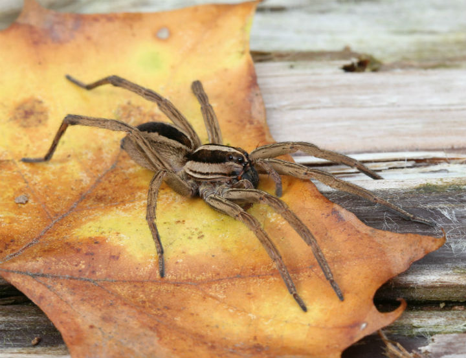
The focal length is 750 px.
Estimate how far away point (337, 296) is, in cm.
9.9
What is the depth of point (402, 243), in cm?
10.1
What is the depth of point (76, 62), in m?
0.133
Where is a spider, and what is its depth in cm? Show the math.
Location: (219, 172)
Endpoints: (66, 117), (432, 224)
Apparent span = sqrt((432 - 66)^2 + (224 - 117)^2) = 381 px
Physical span: about 6.2 cm
Distance from the camera = focal length * physical span / apparent span = 750 * 6.2 / 381 = 12.2 cm
